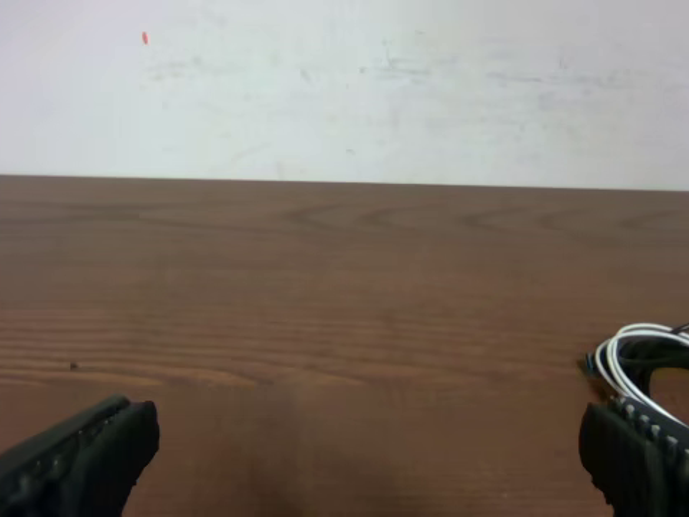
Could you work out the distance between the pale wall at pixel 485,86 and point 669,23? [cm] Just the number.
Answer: 21.9
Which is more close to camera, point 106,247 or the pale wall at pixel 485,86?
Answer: point 106,247
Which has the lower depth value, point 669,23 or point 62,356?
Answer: point 62,356
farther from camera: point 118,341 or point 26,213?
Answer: point 26,213
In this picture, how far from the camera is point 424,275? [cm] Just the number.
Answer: 43.3
